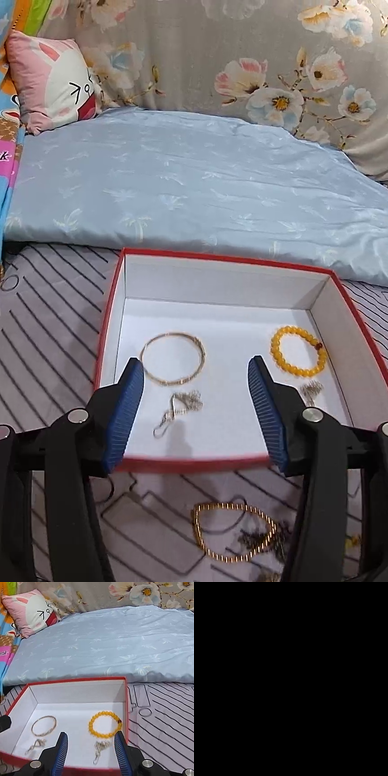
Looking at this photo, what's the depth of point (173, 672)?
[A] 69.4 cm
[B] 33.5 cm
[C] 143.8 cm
[B]
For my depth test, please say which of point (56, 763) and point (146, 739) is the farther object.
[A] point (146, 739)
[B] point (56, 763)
[A]
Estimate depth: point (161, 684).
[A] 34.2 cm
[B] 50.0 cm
[A]
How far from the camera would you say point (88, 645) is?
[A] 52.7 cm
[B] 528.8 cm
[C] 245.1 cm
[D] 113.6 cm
[A]
